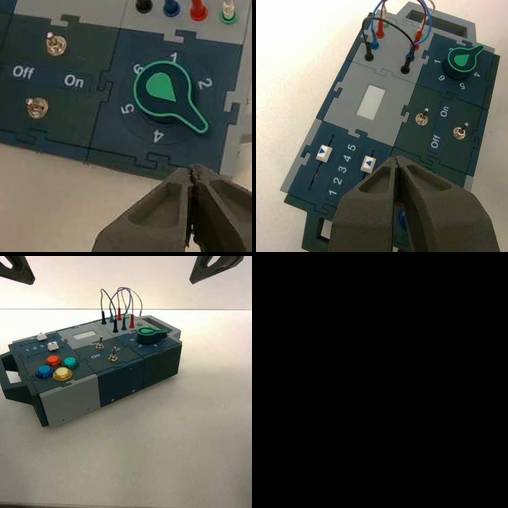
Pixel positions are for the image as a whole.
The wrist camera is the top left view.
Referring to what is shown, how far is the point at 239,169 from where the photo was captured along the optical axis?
34.7cm

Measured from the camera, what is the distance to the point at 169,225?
0.290ft

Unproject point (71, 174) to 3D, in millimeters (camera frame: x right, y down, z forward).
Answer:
(-52, 48, 389)

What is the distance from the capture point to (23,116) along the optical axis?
31.8 centimetres

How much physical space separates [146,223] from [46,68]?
252 mm

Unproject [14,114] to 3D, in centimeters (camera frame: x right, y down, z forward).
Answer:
(-8.8, -1.0, 32.0)

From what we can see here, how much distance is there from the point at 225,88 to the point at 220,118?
0.023m

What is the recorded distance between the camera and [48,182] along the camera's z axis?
39.4cm

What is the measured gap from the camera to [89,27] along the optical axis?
0.319 m

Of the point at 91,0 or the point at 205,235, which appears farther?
the point at 91,0

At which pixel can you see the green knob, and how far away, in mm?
(160, 89), 270 mm

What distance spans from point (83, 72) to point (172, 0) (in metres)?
0.091

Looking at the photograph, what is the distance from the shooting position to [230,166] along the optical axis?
26.8 cm

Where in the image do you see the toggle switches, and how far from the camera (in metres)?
(36, 107), 0.317 metres

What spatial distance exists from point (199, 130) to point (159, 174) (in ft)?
0.144

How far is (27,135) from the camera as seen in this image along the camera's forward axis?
1.030ft

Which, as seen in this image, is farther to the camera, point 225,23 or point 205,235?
point 225,23

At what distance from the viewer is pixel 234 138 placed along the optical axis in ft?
0.884

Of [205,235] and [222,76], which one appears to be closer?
[205,235]
